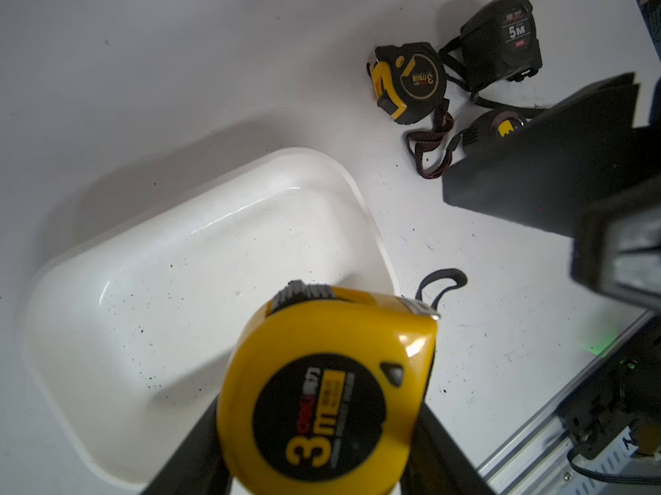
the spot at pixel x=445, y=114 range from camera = 283mm
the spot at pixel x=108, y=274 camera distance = 227mm
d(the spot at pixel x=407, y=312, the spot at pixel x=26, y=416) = 336mm
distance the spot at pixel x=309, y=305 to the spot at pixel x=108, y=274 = 242mm
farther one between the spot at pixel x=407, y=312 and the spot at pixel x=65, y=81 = The spot at pixel x=65, y=81
